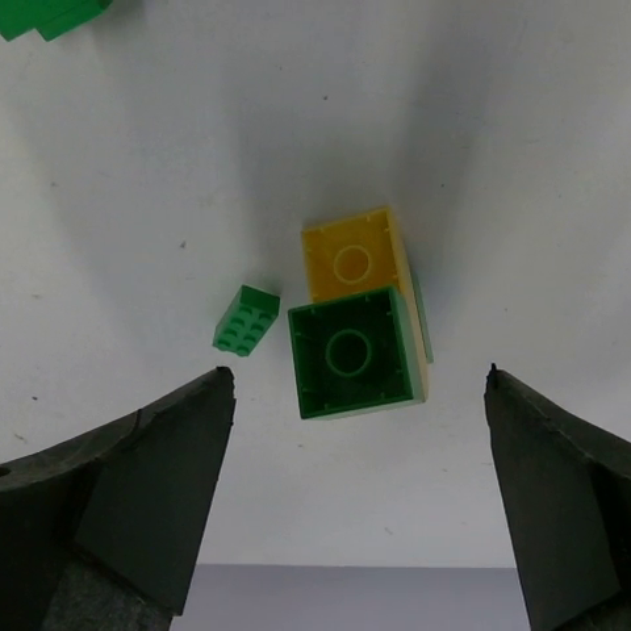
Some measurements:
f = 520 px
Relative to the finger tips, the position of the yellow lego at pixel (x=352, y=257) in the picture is higher.
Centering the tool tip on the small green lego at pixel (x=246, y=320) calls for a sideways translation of 45 mm left.
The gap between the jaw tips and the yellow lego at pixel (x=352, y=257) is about 40 mm.
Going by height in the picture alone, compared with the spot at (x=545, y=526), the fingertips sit higher.
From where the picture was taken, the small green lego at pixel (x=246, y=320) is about 197 mm away.
